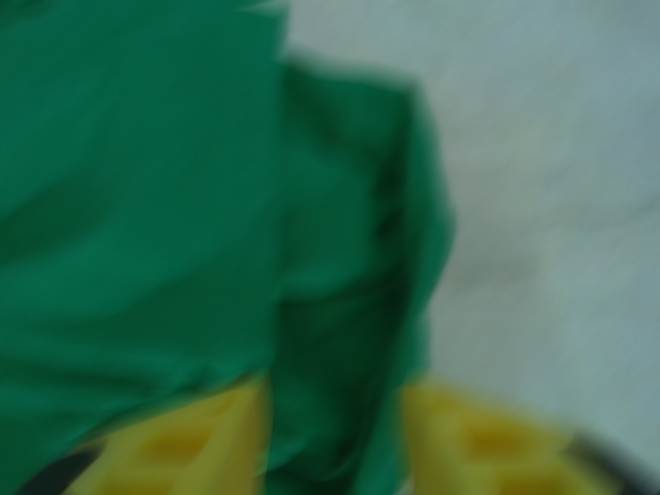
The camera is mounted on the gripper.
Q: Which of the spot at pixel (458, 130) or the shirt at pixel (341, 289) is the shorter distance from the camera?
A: shirt at pixel (341, 289)
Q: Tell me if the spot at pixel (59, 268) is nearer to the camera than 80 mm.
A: no
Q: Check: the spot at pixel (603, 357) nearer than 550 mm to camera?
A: yes
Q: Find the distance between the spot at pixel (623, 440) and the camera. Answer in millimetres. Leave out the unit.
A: 217
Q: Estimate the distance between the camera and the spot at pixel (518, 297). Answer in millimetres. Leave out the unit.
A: 217
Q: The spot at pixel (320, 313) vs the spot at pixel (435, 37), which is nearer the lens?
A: spot at pixel (320, 313)
